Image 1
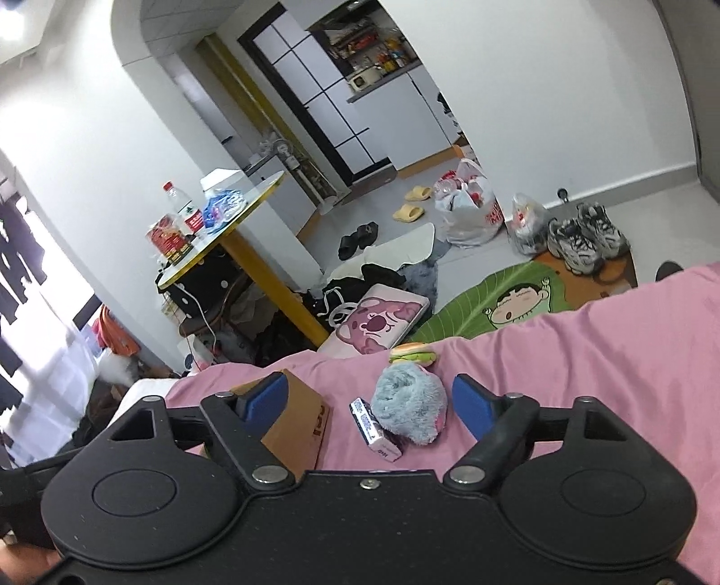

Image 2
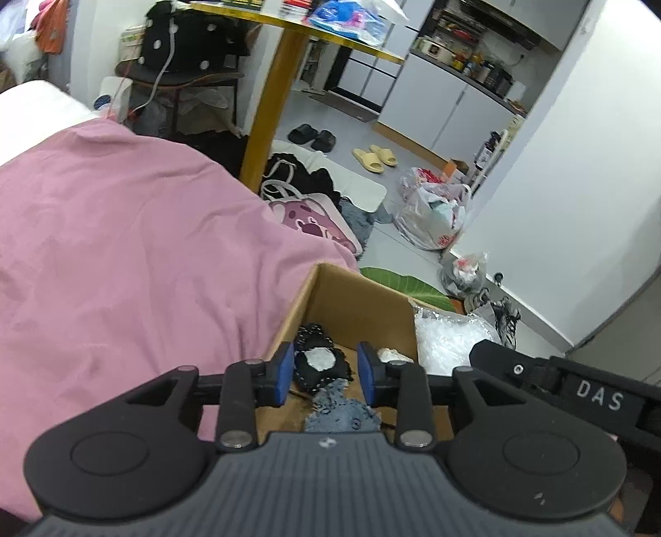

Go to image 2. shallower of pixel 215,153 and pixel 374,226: pixel 215,153
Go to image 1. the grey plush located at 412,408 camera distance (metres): 0.32
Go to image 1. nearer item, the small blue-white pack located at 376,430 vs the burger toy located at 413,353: small blue-white pack
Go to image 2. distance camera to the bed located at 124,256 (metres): 0.27
